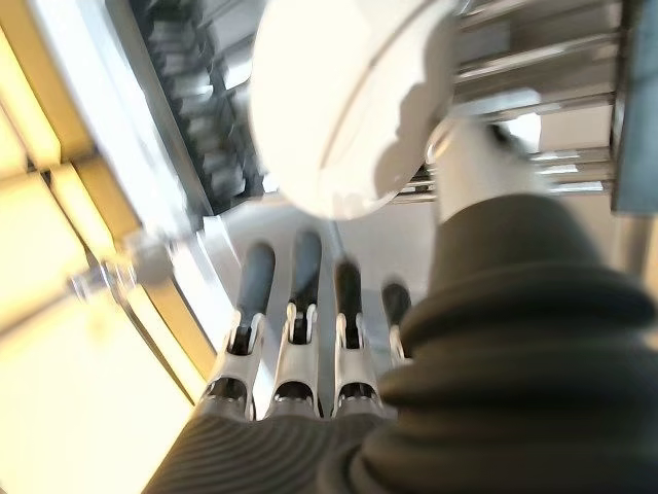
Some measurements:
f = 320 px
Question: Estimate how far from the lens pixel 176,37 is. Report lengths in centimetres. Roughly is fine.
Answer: Close to 29 centimetres.

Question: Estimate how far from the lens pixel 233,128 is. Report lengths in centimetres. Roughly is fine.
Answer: Close to 34 centimetres.

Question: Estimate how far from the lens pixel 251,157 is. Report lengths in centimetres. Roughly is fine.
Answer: Close to 36 centimetres.

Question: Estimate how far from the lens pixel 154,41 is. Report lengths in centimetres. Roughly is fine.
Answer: Close to 28 centimetres.

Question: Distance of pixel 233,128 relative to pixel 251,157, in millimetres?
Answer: 35 millimetres

